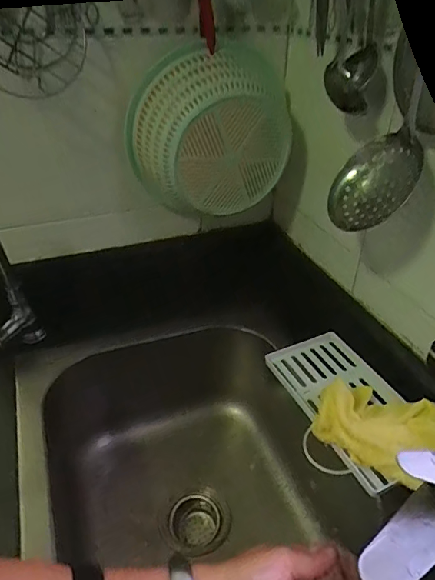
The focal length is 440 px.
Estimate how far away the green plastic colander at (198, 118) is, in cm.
67.3
